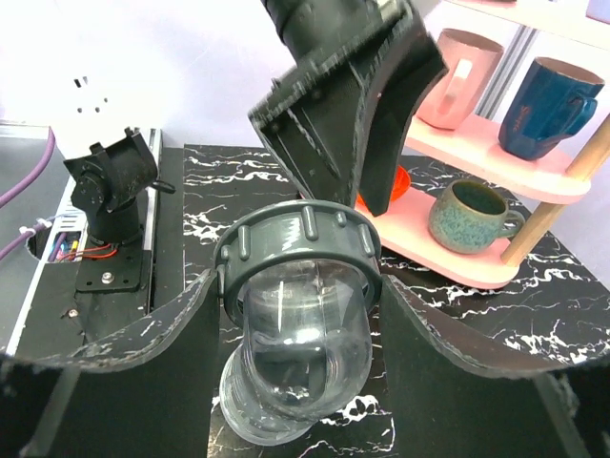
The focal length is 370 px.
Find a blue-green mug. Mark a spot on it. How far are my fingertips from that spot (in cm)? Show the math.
Where the fingertips would meet: at (304, 281), depth ≈ 14.9 cm
Blue-green mug: at (471, 215), depth ≈ 53.0 cm
Forward = object depth − fingertip depth = 53.0 − 14.9 = 38.1 cm
Right of the fingertips ≈ 23.4 cm
Down from the fingertips ≈ -4.5 cm
Distance = √(forward² + right² + down²) = √(38.1² + 23.4² + (-4.5)²) = 44.9 cm
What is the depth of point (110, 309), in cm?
42.7
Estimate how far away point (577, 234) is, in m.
0.697
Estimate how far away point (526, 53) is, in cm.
77.3
